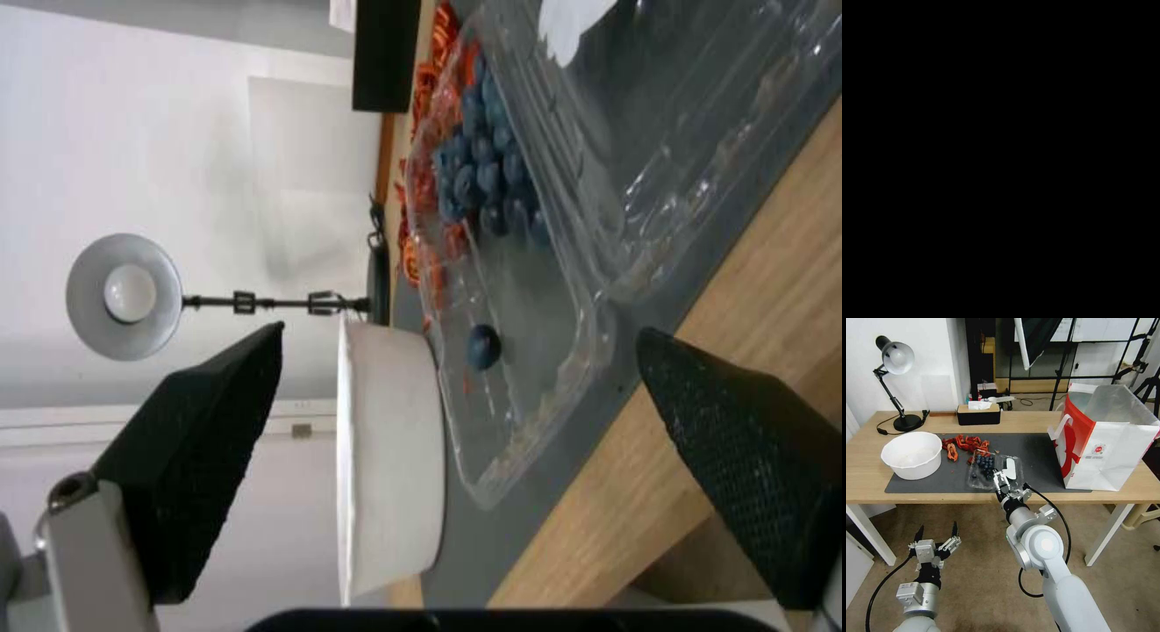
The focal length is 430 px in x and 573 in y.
**Check whether the distance from the camera to the lid at 702,132 is below 9 cm.**
Nope.

**Determine the distance from the lid at 702,132 to the surface at 116,114. A rough figure will do.**
I'd say 84 cm.

**Is the surface at 281,255 more remote from the camera than the surface at 792,61?**
Yep.

**If you measured straight from the surface at 219,291 to the surface at 281,255 with a ruler, what would you get? A rough figure will do.**
It's about 16 cm.

**How far is the surface at 647,517 from me, looking through this camera? A rough figure will do.**
15 cm or so.

**Depth check: which is nearer the camera, the surface at 90,323 or the surface at 73,172?**
The surface at 90,323 sits closer.

